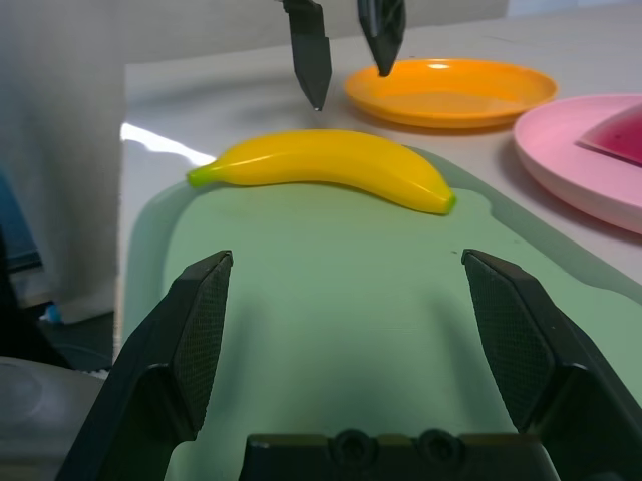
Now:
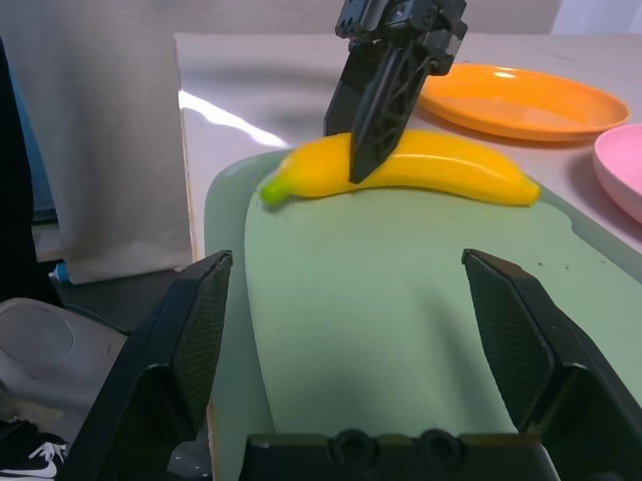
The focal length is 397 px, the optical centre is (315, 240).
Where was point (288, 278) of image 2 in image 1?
hidden
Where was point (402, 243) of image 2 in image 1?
[324, 247]
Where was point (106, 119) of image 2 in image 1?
[76, 157]
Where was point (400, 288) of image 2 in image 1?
[316, 292]
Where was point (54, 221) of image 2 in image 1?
[38, 265]
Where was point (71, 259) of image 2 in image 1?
[61, 299]
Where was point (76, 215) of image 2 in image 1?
[59, 255]
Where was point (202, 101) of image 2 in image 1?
[142, 131]
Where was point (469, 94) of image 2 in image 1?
[407, 90]
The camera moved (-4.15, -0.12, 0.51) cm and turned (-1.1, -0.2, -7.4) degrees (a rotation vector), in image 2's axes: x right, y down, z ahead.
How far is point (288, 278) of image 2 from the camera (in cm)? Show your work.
Same point in image 1: hidden, so can't triangulate
Depth ≈ 18.7 cm
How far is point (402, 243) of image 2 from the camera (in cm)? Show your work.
Same point in image 1: (324, 247)
Lens distortion: small
Corrected for the turn = (324, 247) rotated by (1.1, 0.2, 7.4) degrees = (325, 241)
Parallax in x = 325 - 402 = -77 px
Pixels from centre = 325 - 315 = 10 px
Depth = (focal length · move right - pixels from centre · move ahead) / parallax = (397 · (-4.15) - 10 · 0.51) / (-77) = (-1647.55 - 5.1) / (-77) = -1652.65 / (-77) = 21.5 cm
